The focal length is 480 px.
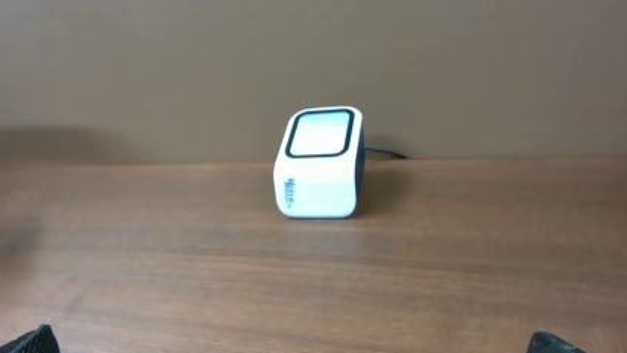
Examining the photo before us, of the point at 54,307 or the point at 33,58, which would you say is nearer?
the point at 54,307

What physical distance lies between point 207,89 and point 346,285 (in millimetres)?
382

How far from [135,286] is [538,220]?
0.389 metres

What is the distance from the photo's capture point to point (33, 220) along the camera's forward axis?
2.079 ft

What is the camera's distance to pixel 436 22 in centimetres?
55.4

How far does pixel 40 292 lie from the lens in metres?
0.468

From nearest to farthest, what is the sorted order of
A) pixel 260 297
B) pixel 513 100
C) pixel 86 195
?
1. pixel 260 297
2. pixel 513 100
3. pixel 86 195

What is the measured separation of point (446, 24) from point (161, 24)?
0.371 meters

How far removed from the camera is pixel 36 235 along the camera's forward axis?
0.589m

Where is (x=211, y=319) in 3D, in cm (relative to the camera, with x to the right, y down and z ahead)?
(-8.5, 11.9, 39.6)

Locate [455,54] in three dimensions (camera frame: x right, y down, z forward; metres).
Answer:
(0.164, -0.142, 0.565)

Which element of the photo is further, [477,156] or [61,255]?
[477,156]

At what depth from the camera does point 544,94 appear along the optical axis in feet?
1.836

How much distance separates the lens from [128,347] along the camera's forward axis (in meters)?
0.377

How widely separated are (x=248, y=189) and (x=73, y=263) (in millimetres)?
223

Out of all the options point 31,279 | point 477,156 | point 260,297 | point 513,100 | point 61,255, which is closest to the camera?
point 260,297

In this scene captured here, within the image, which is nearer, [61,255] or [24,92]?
[61,255]

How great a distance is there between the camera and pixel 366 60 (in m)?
0.595

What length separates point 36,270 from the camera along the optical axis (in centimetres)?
50.9

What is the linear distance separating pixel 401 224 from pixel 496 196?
110 mm

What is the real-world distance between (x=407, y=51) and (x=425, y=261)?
0.881ft

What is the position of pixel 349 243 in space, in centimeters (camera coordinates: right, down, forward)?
(3.5, 6.6, 47.2)

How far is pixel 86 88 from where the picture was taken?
730 millimetres
